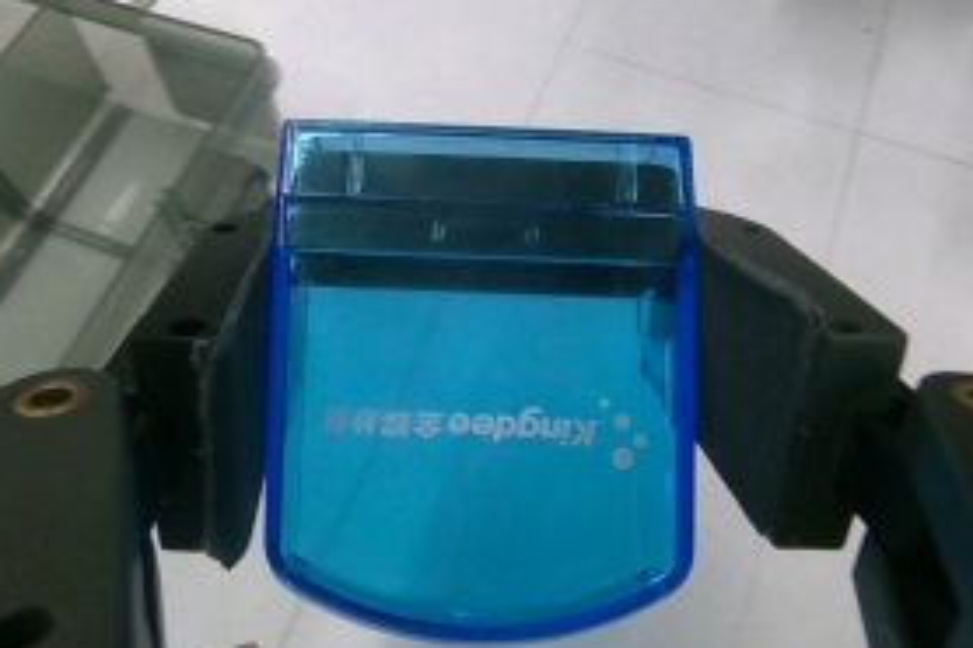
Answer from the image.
Input: How wide does the blue translucent case measure? (in centimeters) Number only.
Output: 4.7
